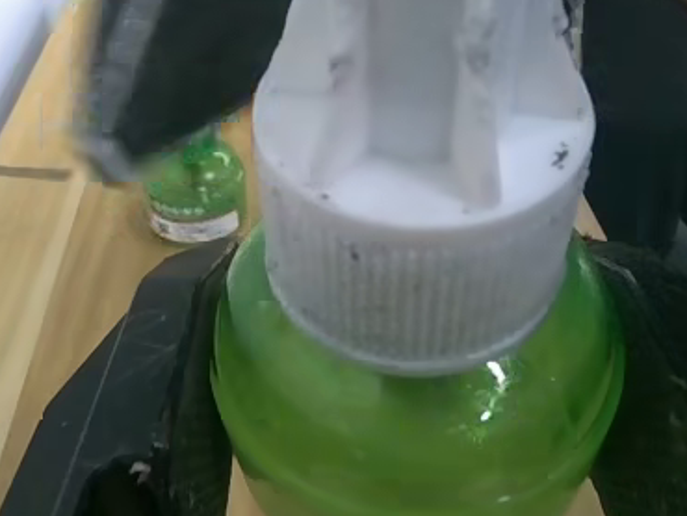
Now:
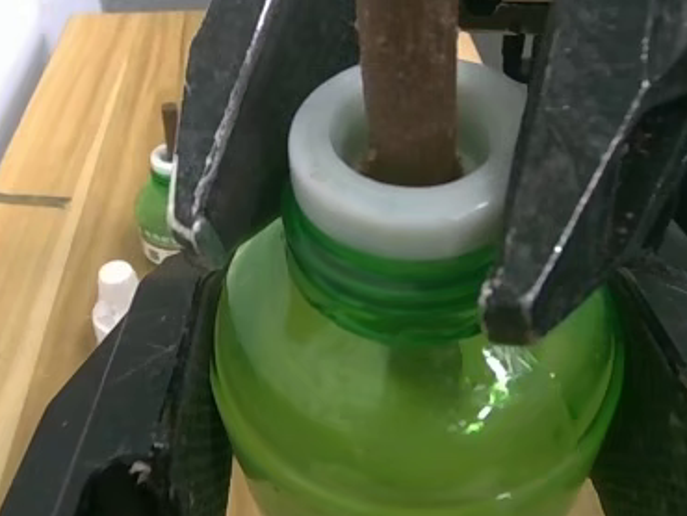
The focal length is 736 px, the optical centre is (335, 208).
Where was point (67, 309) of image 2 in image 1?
[70, 286]
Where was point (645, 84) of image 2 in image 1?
moved
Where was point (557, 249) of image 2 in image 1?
moved
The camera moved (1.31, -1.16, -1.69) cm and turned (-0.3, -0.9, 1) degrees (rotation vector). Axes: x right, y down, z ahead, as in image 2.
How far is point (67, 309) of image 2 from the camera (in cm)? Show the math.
In image 1: (70, 286)
Lens distortion: small
With the camera's turn undone = (70, 286) rotated by (0.3, 0.9, -1) degrees = (84, 286)
Disparity in y = 286 - 309 = -23 px
Pixels from centre = 286 - 208 = 78 px
Depth = (focal length * move down - pixels from centre * move ahead) / disparity = (736 * (-1.16) - 78 * (-1.69)) / (-23) = (-853.76 - (-131.82)) / (-23) = -721.94 / (-23) = 31.4 cm
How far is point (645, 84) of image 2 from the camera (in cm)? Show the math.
In image 1: it moved, so can't triangulate
Depth ~ 6.0 cm
